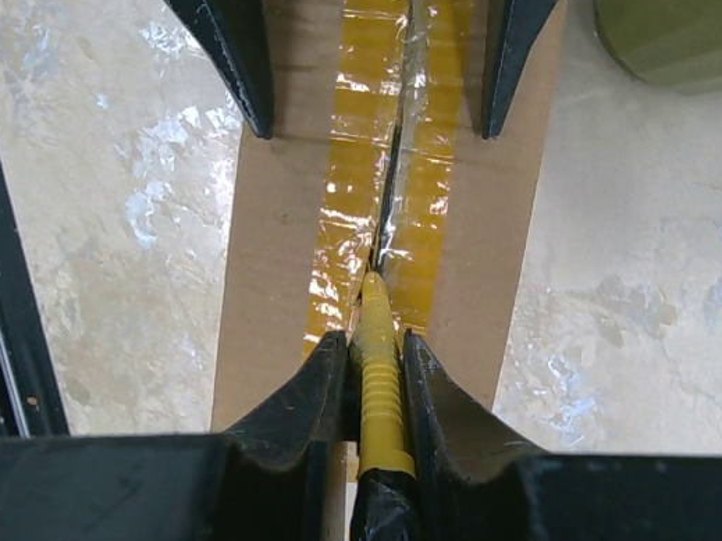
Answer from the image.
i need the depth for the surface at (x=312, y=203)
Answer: ~20.6 centimeters.
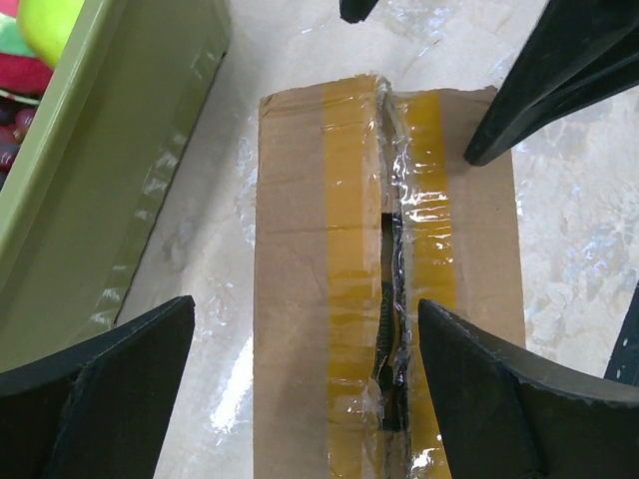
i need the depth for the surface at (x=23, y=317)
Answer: ~17.7 centimeters.
